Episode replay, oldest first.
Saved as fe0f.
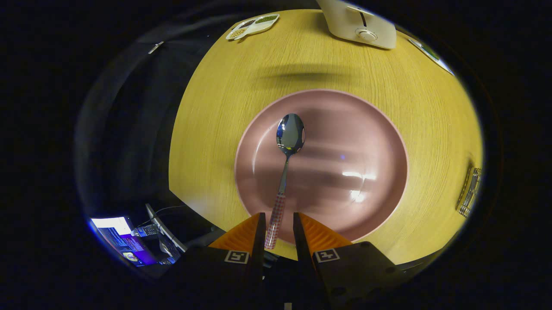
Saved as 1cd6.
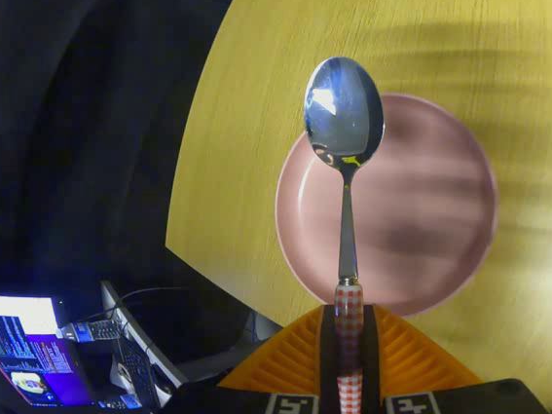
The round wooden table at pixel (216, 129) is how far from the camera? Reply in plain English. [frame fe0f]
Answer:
The distance between the lens and the round wooden table at pixel (216, 129) is 0.242 m.
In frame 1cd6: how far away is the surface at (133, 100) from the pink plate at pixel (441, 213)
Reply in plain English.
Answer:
A straight line from the pink plate at pixel (441, 213) to the surface at (133, 100) would be 0.870 m long.
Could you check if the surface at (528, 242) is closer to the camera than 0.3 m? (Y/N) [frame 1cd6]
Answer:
Y
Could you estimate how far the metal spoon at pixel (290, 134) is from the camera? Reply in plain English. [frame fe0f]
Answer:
The camera sees the metal spoon at pixel (290, 134) at a depth of 0.168 m.
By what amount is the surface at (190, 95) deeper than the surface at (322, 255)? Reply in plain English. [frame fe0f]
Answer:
The surface at (190, 95) is farther from the camera than the surface at (322, 255) by 0.223 m.
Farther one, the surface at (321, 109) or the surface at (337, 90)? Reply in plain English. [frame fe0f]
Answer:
When the surface at (321, 109) and the surface at (337, 90) are compared by camera distance, the farther is the surface at (321, 109).
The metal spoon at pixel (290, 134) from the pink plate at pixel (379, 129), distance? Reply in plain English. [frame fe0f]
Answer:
The metal spoon at pixel (290, 134) and the pink plate at pixel (379, 129) sit about 0.107 m from each other.
